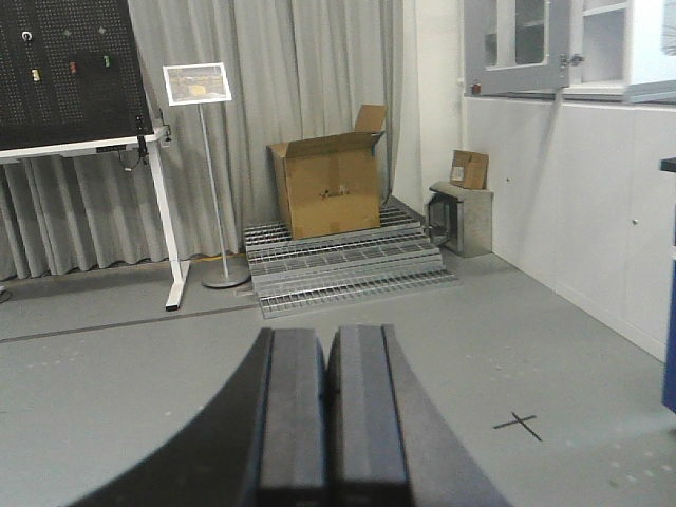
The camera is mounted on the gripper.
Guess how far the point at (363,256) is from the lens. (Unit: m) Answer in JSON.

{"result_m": 2.65}

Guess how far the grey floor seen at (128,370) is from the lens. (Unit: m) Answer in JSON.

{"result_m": 2.02}

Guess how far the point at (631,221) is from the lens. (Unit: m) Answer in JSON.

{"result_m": 1.83}

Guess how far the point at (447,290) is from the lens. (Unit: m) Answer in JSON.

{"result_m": 2.47}

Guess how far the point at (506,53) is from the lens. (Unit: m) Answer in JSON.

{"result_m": 2.15}

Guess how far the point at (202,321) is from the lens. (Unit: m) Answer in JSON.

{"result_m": 2.38}

